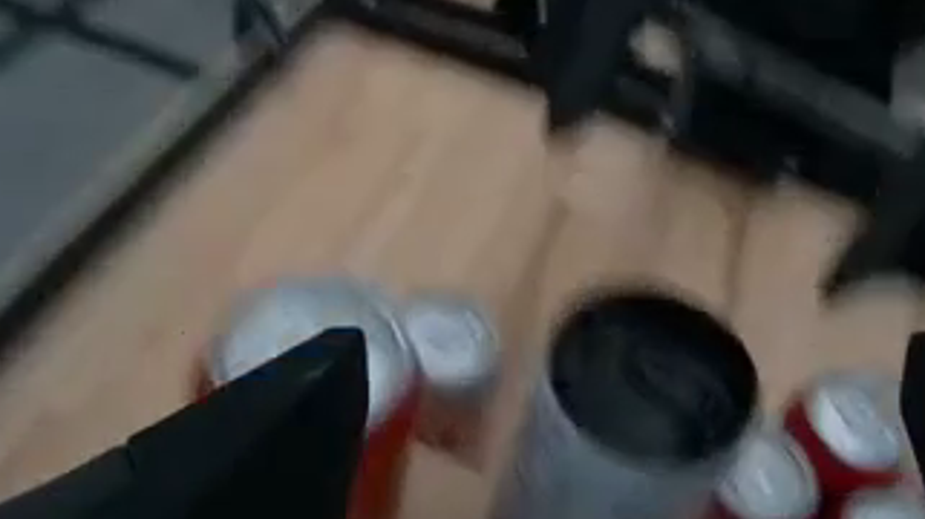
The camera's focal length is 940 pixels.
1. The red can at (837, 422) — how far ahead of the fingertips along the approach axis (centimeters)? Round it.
Roughly 30 centimeters
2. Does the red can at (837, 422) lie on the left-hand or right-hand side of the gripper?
Right
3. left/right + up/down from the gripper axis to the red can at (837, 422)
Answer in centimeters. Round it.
Right by 13 centimeters; down by 20 centimeters
